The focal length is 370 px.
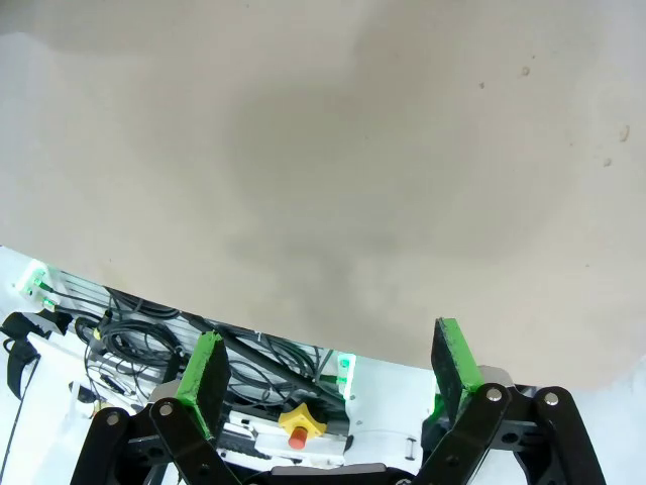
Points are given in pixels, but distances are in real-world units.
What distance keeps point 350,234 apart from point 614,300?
0.240 metres

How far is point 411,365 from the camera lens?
353 mm

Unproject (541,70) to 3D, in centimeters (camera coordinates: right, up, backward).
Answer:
(11.3, 9.5, -15.0)

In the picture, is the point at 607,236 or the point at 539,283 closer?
the point at 607,236

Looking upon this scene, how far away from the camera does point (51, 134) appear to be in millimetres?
232

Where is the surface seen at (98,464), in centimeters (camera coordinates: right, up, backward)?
(-5.6, -5.3, -6.8)

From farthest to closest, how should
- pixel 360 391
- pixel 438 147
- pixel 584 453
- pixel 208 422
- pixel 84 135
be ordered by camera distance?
pixel 360 391, pixel 84 135, pixel 438 147, pixel 208 422, pixel 584 453

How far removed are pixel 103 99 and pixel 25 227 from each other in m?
0.247

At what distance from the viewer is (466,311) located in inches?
11.23

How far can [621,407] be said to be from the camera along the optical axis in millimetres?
1022

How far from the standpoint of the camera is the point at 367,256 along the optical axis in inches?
10.36

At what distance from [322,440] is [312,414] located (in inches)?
3.17

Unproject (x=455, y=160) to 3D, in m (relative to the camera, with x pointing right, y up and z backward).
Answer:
(0.076, 0.054, -0.199)

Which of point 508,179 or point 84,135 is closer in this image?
point 508,179

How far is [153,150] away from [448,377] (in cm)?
22.9

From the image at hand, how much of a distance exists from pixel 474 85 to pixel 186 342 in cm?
71.8

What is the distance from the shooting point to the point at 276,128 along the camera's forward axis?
0.679 feet

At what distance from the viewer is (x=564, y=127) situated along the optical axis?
167mm

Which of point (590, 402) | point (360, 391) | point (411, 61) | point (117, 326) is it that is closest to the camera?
point (411, 61)

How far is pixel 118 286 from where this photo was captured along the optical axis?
36.2cm

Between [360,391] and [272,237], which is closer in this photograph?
[272,237]

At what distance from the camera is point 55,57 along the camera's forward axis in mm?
184

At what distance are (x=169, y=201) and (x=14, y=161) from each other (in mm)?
194
